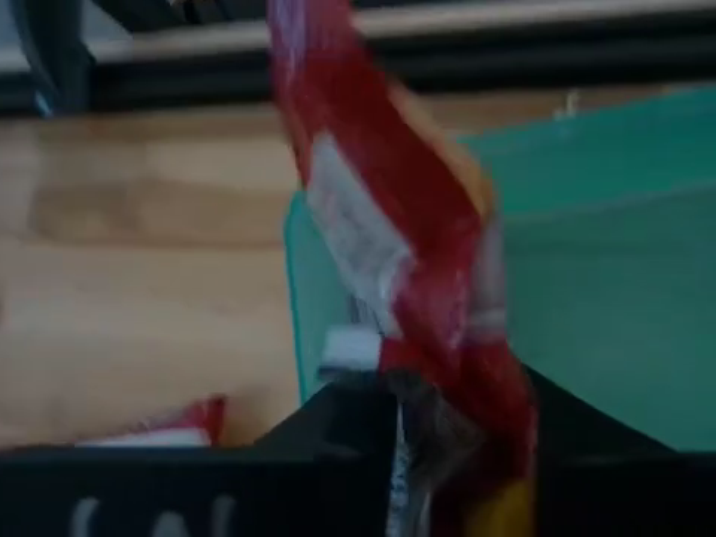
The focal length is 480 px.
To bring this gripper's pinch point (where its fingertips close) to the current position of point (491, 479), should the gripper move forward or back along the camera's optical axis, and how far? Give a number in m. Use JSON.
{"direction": "back", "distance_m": 0.030}

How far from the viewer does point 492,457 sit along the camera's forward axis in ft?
0.254

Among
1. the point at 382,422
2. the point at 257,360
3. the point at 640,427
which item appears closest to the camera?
the point at 382,422

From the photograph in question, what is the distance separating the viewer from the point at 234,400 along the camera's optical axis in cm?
20.4

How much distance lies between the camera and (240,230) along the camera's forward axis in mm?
216

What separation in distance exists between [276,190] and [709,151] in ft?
0.552

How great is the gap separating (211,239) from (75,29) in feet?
0.383

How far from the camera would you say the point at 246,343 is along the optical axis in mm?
207

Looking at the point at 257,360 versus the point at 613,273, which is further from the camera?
the point at 257,360

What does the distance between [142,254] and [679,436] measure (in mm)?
228

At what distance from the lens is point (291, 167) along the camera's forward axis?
21.4 centimetres

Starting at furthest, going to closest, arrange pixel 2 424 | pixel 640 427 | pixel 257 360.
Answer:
pixel 2 424, pixel 257 360, pixel 640 427

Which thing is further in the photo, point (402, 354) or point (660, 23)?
point (660, 23)

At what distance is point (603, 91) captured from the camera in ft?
0.595

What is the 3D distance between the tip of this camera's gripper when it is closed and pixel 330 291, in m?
0.095

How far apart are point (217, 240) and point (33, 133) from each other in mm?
124

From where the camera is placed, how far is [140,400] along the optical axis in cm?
21.6

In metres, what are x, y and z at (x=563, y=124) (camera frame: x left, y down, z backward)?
(-0.078, -0.054, -0.178)

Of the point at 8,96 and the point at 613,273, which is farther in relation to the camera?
the point at 8,96

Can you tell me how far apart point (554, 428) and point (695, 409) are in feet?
0.424

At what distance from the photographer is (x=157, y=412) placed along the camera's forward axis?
21.2cm

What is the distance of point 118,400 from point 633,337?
8.35 inches

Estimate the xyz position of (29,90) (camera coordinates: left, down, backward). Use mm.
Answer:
(156, -85, -238)

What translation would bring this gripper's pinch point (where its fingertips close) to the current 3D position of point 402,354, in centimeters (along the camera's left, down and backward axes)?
(1.0, -0.6, 3.0)

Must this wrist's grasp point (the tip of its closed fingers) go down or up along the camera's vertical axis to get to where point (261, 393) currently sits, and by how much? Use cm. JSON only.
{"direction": "down", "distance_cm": 3.1}

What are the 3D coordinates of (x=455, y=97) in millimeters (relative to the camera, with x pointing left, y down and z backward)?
(-40, -70, -197)

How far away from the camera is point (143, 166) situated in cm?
23.5
